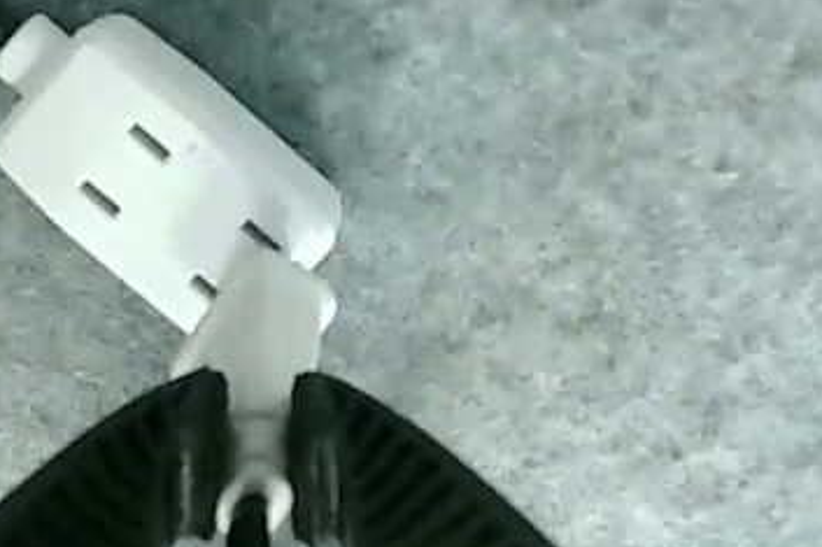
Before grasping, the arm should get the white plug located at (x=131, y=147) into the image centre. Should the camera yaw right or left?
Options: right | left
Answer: left
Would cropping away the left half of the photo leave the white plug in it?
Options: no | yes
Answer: no
